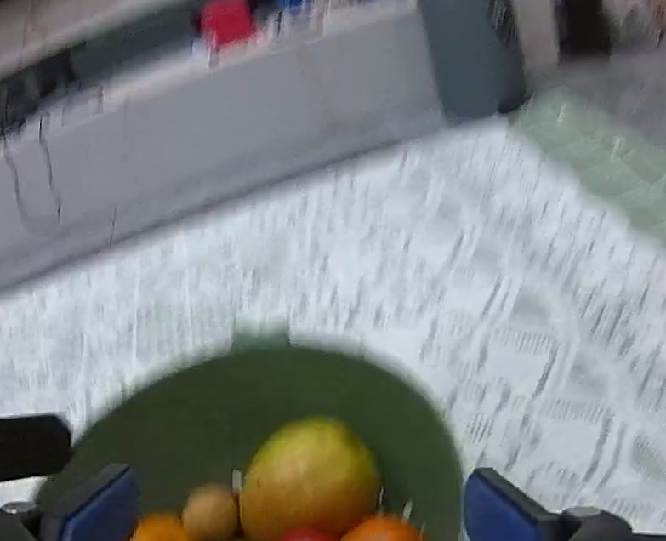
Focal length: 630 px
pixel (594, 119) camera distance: 59.5cm.
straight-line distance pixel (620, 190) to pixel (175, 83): 140.3cm.
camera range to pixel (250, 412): 31.9cm.
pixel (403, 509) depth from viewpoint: 27.9cm.
